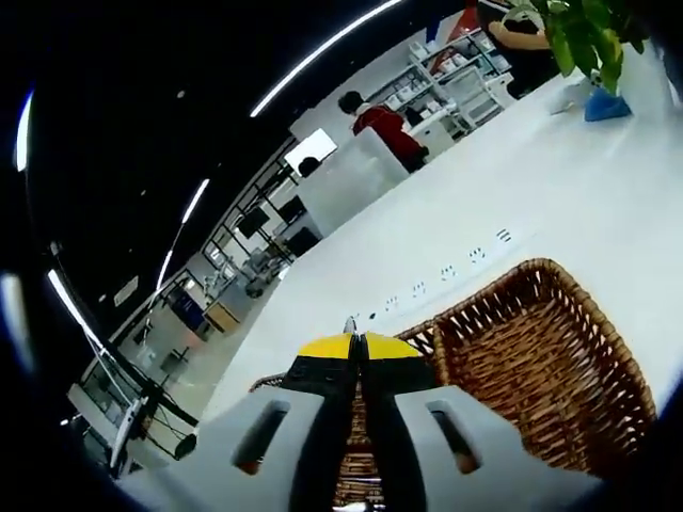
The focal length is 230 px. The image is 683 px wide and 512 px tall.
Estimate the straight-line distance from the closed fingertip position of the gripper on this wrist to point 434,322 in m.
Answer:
0.055

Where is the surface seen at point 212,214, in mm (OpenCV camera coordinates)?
(-3299, -578, 4567)

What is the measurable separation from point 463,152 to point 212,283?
546.0 centimetres

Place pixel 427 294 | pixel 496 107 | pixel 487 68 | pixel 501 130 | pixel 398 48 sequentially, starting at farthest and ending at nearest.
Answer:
pixel 398 48
pixel 487 68
pixel 496 107
pixel 501 130
pixel 427 294

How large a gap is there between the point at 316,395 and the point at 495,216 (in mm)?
323

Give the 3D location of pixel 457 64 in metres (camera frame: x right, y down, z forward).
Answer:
(1.769, -2.992, 2.700)

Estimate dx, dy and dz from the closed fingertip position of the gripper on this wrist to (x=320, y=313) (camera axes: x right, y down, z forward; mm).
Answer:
(-75, 86, 291)

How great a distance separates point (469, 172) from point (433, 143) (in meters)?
2.098

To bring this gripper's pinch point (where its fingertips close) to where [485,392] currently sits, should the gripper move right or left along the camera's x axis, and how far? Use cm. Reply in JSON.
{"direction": "right", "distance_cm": 8.1}

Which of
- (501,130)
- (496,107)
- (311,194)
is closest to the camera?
(501,130)

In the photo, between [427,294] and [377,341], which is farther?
[427,294]

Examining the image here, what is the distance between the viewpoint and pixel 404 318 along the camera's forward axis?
0.259m

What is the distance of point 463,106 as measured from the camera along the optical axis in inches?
65.67

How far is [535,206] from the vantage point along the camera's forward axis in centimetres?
23.0

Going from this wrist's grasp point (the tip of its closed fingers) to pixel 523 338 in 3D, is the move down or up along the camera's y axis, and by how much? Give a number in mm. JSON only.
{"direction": "down", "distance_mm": 19}

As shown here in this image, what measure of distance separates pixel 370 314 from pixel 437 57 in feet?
14.368

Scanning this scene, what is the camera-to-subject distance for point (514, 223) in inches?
9.51

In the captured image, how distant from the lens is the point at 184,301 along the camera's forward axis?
4.327m

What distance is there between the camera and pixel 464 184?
1.428 feet

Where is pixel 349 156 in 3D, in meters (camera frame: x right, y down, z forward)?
(-0.016, -0.337, 0.875)

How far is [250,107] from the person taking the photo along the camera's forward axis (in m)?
2.903

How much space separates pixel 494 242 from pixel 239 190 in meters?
5.205

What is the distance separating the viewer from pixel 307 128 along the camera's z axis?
4166 millimetres

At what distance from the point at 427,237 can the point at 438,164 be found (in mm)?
396

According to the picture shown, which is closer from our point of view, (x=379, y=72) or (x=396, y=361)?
(x=396, y=361)

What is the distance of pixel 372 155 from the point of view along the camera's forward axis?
84.6 centimetres
